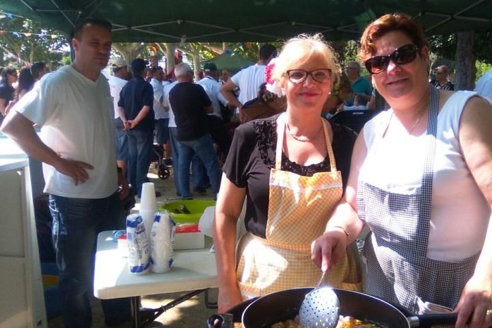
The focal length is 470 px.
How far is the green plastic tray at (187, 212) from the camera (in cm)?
250.4
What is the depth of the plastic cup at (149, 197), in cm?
197.0
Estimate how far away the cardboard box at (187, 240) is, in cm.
216.2
